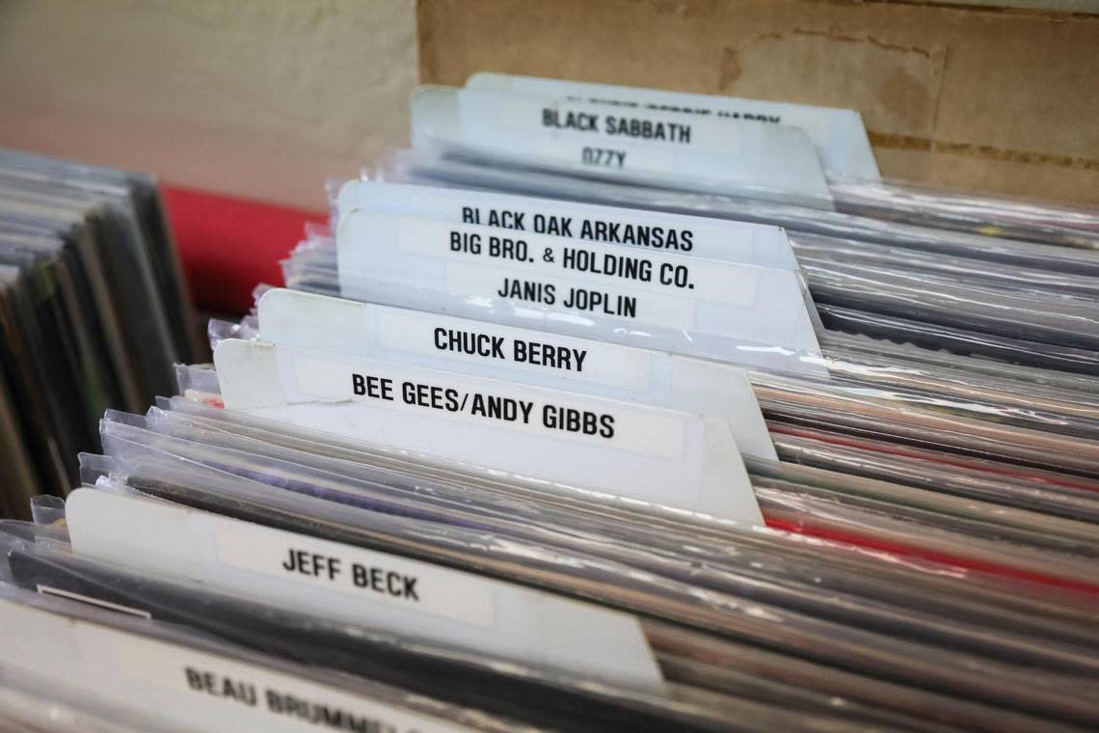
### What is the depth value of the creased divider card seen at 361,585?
approximately 38 cm

